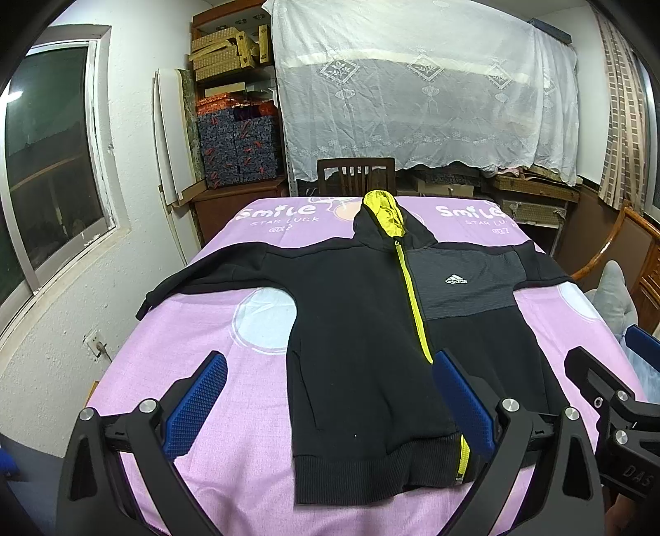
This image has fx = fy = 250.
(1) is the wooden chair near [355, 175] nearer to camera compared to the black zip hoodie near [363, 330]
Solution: no
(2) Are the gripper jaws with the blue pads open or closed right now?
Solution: The gripper jaws are open.
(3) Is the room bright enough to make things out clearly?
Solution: Yes, the room is well lit and the main objects are easy to see.
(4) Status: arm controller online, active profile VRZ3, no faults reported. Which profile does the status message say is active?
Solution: VRZ3
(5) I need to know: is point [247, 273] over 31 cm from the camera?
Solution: yes
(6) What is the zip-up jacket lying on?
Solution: A lilac sheet
